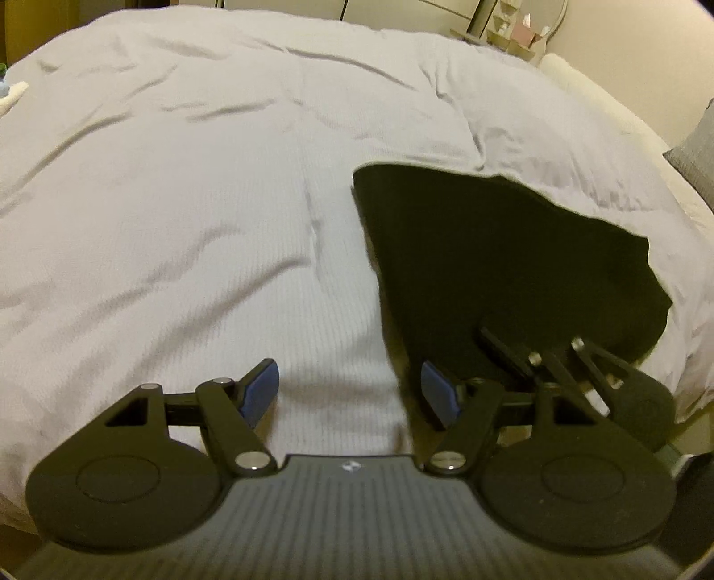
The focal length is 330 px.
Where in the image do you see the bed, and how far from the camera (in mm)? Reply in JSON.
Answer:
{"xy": [179, 201], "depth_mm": 235}

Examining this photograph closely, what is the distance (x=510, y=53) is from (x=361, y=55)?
1.395 meters

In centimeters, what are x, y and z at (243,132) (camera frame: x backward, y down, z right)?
(-33.9, -18.4, -13.0)

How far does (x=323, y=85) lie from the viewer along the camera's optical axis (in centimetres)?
48.9

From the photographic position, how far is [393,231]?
250mm

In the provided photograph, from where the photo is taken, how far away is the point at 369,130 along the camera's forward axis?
43.0 centimetres

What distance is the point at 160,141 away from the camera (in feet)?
0.942

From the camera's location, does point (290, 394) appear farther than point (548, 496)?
Yes

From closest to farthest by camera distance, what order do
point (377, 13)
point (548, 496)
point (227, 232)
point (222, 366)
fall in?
point (548, 496), point (222, 366), point (227, 232), point (377, 13)

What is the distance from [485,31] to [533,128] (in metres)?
1.493

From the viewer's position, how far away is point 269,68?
0.479 m

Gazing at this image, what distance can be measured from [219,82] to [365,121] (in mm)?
238

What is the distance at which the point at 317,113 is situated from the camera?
1.385 ft

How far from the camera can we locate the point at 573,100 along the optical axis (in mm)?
759

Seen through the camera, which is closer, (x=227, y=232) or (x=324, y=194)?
(x=227, y=232)

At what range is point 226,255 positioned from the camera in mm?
215

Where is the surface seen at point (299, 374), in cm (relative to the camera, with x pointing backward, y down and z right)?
(-18.2, 4.6, -3.2)

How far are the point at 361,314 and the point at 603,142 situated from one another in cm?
89.1
